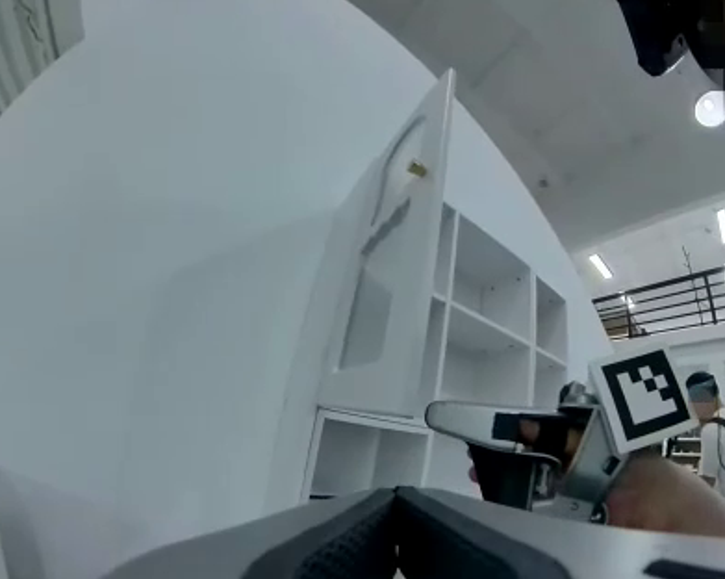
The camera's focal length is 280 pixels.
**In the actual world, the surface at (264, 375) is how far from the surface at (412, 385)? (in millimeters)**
Close to 530 millimeters.

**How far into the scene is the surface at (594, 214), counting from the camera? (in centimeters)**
That's 431.5 centimeters.

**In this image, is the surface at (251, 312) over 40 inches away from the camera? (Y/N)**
N

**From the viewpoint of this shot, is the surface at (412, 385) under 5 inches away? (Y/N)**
N

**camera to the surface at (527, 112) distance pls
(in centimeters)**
385.7 centimeters from the camera.

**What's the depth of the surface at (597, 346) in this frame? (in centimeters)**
Close to 167.1 centimeters.

